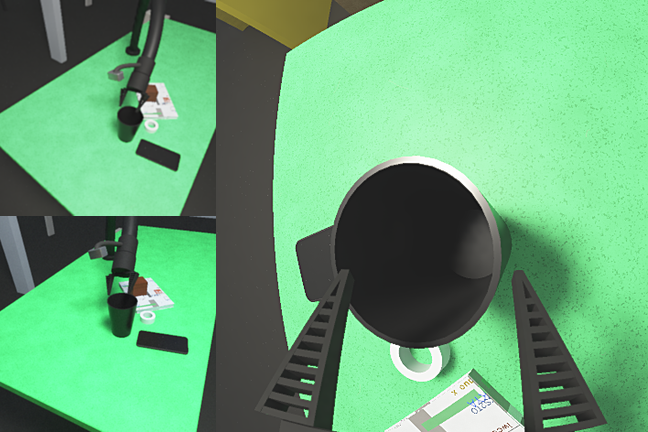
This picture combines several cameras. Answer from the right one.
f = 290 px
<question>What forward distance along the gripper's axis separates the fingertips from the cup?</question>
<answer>7 centimetres</answer>
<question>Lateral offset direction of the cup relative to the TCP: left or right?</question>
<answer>Left</answer>
